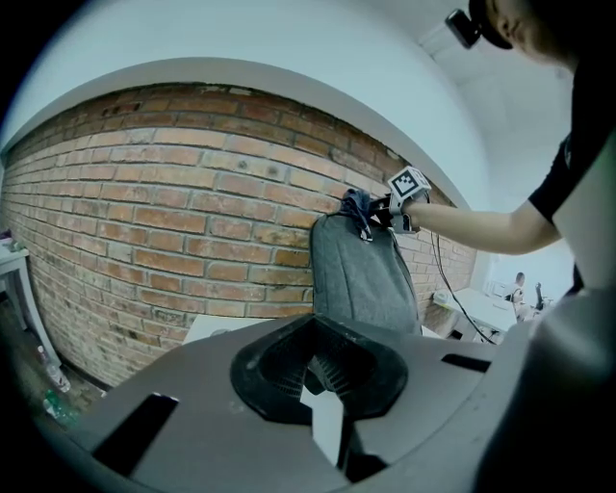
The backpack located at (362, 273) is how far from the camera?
Around 29 cm
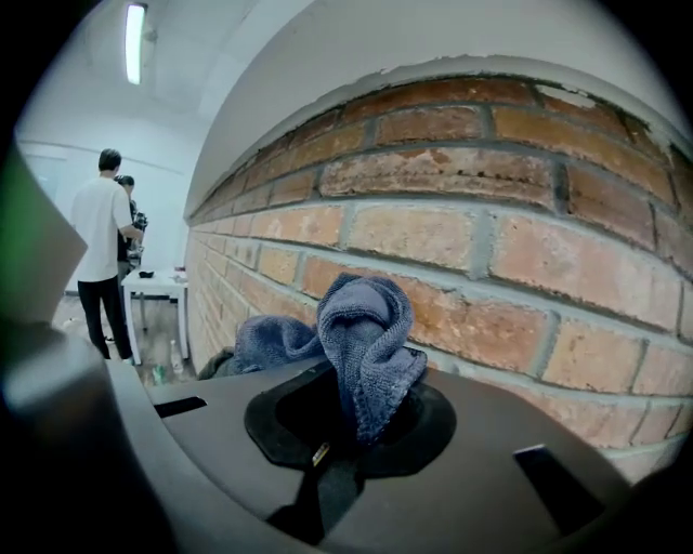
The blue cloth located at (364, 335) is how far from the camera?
Around 9 cm
